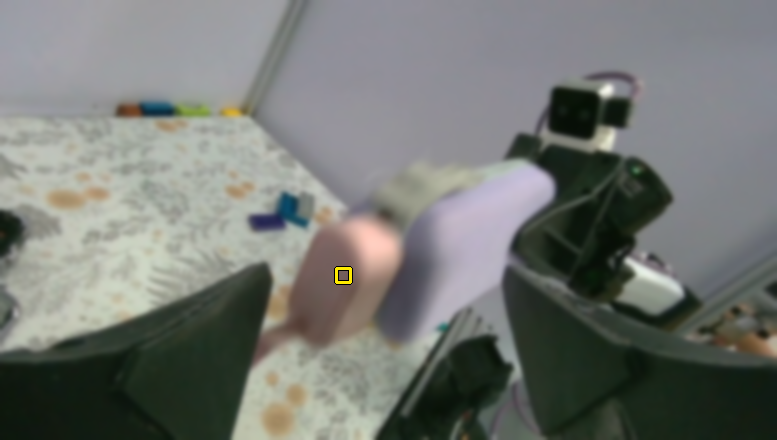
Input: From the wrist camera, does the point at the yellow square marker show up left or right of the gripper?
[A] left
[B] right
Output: A
